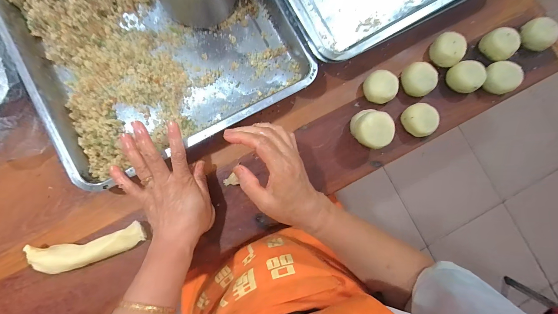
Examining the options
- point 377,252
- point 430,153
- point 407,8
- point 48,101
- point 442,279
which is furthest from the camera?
point 430,153

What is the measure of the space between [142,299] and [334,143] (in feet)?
1.078

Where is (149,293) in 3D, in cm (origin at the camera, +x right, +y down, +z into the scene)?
(-15.0, 15.8, 28.1)

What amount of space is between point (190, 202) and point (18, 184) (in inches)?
11.70

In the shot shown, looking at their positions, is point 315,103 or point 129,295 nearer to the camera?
point 129,295

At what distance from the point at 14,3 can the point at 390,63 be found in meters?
0.609

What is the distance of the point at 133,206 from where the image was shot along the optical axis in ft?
1.239

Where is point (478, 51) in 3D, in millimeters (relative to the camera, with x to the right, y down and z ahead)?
(356, -188, 433)

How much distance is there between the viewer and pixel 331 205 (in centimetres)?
32.0

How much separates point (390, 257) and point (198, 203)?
0.258 m

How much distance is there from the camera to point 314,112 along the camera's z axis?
15.96 inches

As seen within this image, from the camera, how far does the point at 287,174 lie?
0.270 metres

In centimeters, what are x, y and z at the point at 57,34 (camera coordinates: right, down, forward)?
(-33.8, -18.7, 37.1)

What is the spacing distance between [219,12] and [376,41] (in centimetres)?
25.2

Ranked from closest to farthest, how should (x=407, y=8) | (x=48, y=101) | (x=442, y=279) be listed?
(x=442, y=279) < (x=48, y=101) < (x=407, y=8)

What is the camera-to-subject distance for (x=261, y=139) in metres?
0.272

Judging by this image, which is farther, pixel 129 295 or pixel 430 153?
pixel 430 153

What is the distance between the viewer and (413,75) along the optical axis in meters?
0.399

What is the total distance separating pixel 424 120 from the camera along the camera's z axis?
0.382 m

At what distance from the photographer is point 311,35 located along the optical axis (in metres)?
0.356

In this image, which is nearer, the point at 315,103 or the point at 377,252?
the point at 377,252

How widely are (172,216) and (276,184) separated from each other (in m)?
0.152

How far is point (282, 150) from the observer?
0.928ft
